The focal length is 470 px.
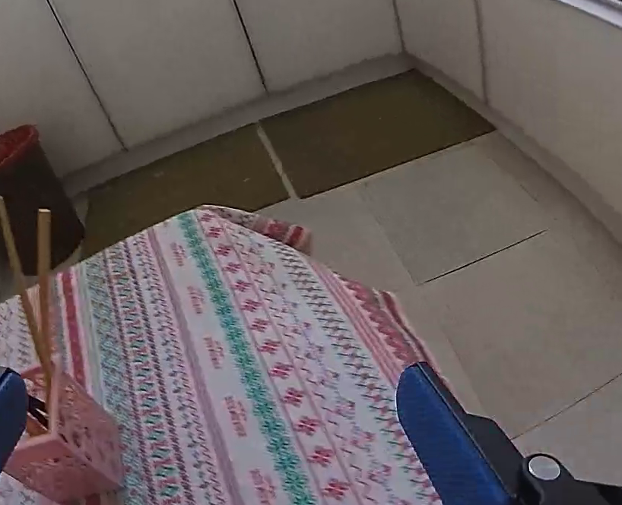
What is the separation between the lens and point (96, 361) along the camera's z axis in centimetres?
42.2

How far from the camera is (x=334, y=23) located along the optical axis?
3.620ft

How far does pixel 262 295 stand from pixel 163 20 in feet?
2.73

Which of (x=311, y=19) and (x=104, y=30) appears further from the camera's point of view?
(x=311, y=19)

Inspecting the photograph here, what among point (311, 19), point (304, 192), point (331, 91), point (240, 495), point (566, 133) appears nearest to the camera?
point (240, 495)

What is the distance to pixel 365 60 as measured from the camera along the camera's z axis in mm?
1198

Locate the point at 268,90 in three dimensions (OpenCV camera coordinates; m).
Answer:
(-0.100, -0.423, 1.176)

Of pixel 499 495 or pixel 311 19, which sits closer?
pixel 499 495

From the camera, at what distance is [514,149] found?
94.0cm

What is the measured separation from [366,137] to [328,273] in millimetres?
702

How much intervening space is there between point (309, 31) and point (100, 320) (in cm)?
93.0

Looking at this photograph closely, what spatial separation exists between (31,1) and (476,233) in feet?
3.50

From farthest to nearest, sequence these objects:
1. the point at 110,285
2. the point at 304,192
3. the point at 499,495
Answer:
the point at 304,192 > the point at 110,285 > the point at 499,495

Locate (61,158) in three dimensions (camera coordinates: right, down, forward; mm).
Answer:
(-654, -254, 1103)

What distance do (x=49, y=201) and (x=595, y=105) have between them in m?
1.09

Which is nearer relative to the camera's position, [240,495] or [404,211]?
[240,495]

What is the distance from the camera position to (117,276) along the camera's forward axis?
1.618ft

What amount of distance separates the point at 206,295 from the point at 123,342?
9.6cm

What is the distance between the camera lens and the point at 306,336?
15.85 inches

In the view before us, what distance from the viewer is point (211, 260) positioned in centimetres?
49.4

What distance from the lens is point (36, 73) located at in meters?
0.93

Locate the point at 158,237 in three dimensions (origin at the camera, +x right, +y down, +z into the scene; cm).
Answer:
(-17.7, -1.8, 52.7)

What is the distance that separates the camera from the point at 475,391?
1.964 ft
